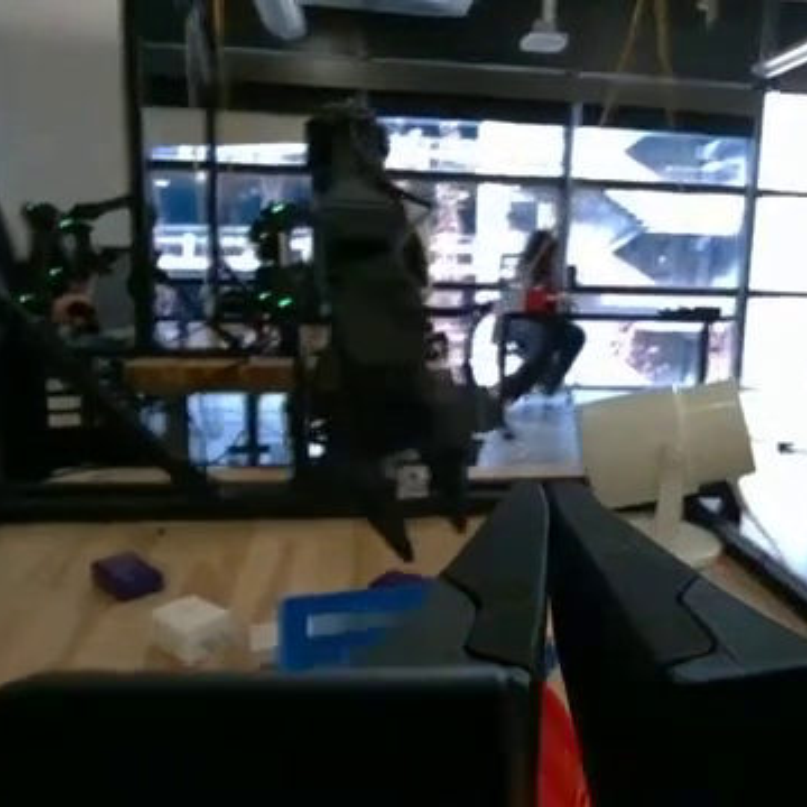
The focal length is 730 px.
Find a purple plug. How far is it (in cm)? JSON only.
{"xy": [126, 579], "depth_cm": 58.1}
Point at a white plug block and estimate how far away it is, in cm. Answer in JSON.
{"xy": [191, 628], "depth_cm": 49.0}
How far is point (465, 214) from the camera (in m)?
4.377
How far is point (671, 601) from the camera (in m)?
0.069
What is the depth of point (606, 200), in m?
4.422
